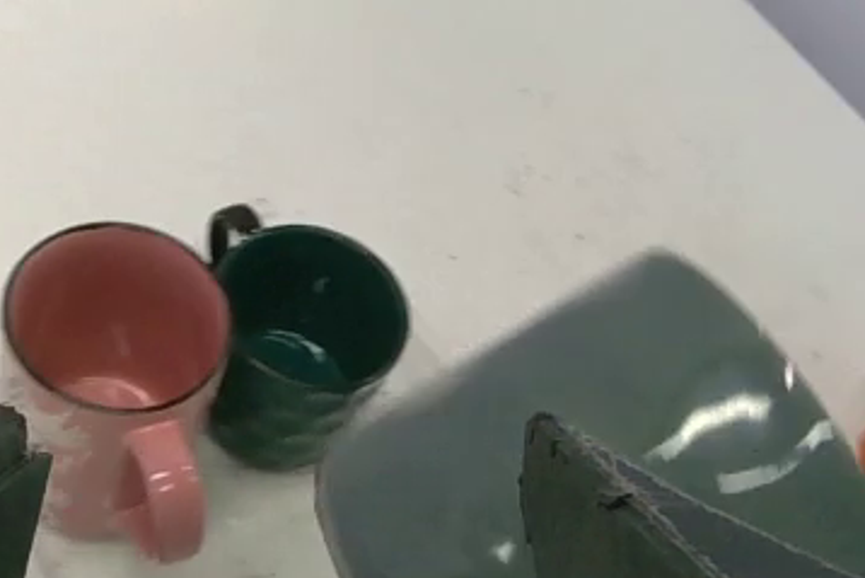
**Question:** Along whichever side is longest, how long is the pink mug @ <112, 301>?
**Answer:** 134 mm

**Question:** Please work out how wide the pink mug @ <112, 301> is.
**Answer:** 71 mm

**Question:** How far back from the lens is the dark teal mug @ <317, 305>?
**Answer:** 512 mm

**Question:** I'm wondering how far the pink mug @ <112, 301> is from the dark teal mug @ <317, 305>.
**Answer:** 114 mm

